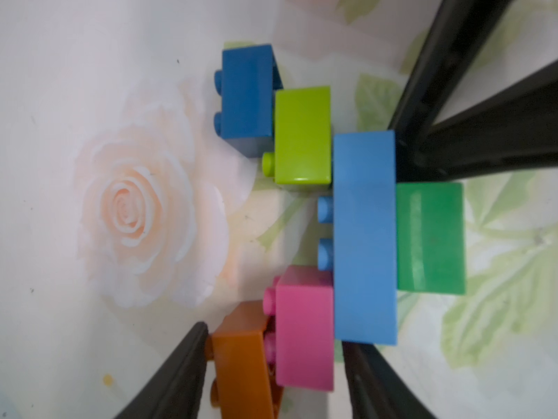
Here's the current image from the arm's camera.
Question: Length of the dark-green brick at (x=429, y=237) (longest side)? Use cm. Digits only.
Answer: 3.2

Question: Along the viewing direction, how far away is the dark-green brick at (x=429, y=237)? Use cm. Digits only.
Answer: 7.4

